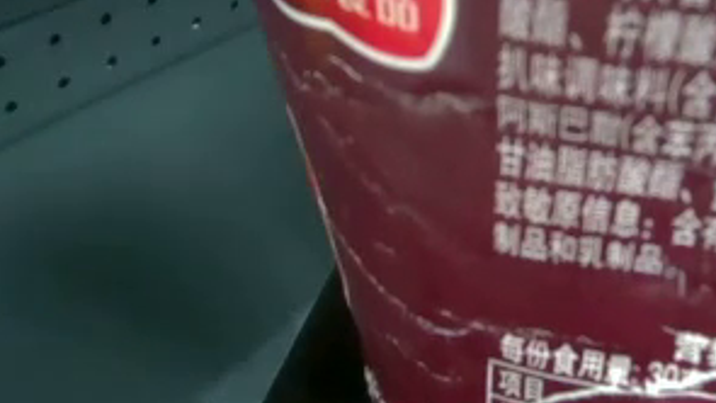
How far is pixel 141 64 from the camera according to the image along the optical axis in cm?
41.3

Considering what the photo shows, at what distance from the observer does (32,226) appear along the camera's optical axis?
1.153ft

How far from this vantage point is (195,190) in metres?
0.374

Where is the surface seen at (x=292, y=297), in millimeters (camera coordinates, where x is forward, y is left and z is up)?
(340, 24, -39)

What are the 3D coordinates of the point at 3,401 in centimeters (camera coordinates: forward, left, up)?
(29.8, 11.8, -6.8)

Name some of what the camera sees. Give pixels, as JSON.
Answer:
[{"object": "tube", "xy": [697, 125]}]

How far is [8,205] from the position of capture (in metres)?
0.358

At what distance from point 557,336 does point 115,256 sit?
12.32 inches

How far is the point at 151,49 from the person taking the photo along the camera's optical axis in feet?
1.355

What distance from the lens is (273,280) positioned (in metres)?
0.346

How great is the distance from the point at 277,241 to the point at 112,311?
0.236ft

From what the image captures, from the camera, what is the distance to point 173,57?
0.427 metres

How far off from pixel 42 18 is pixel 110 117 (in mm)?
57

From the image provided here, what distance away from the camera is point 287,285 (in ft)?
1.133
